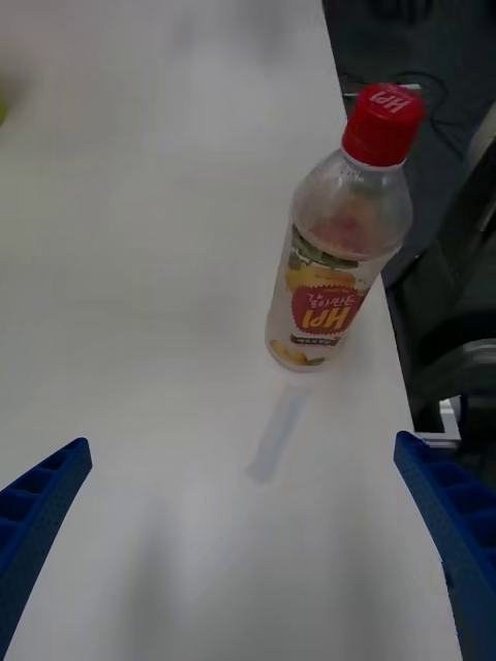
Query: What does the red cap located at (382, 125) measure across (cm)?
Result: 2.8 centimeters
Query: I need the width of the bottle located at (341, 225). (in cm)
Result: 6.2 centimeters
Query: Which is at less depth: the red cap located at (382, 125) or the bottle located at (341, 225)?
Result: The red cap
